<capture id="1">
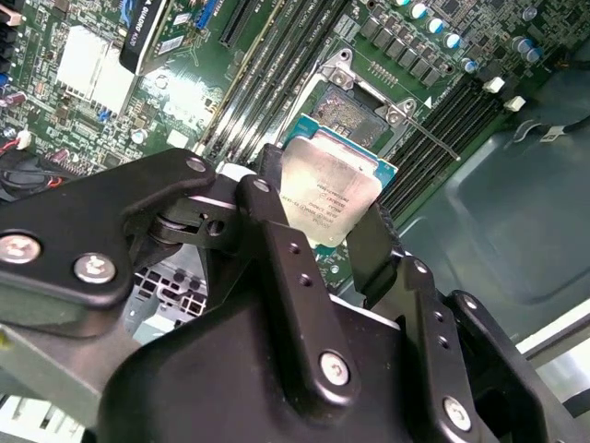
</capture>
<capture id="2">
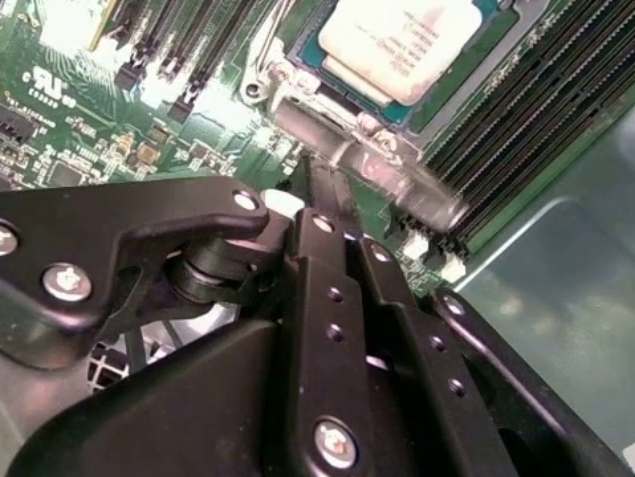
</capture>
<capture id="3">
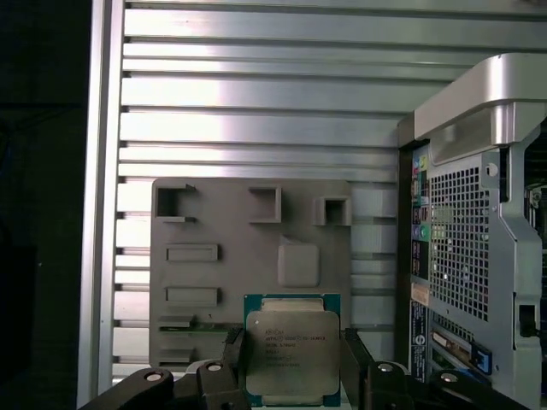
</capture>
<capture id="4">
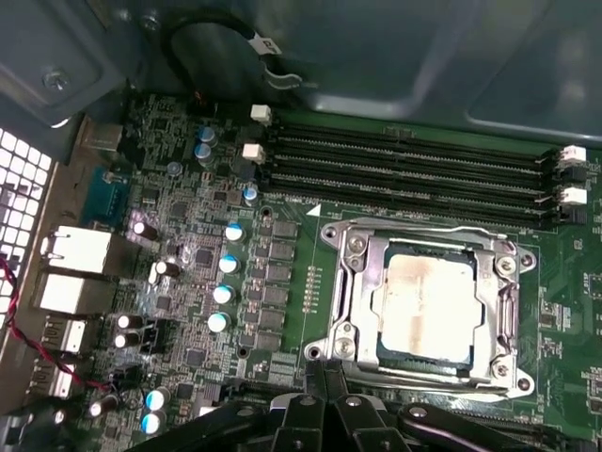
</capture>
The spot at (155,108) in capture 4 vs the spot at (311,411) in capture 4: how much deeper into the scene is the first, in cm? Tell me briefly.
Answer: Roughly 9.6 cm farther from the camera.
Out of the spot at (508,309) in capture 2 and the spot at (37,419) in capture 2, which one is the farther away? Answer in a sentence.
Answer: The spot at (508,309) in capture 2 sits farther back.
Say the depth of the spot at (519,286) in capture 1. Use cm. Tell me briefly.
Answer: 18.4 cm, roughly.
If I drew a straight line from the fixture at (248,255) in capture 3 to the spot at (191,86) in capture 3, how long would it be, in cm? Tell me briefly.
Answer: Just about 19.9 cm.
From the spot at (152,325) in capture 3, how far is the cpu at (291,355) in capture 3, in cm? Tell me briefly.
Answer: Roughly 26.0 cm in a straight line.
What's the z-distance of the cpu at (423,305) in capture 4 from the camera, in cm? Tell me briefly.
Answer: Looks like 16.6 cm.
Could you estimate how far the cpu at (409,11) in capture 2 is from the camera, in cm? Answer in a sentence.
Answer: It's roughly 17.2 cm from the lens.
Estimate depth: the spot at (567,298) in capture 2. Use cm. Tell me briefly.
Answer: Around 18.9 cm.
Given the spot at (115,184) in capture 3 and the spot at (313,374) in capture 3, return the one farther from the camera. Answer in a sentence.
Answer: The spot at (115,184) in capture 3 sits farther back.
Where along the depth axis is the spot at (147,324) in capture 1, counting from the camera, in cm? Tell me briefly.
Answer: Looks like 26.0 cm.
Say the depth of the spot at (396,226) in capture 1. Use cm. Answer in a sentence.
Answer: The depth is 30.3 cm.
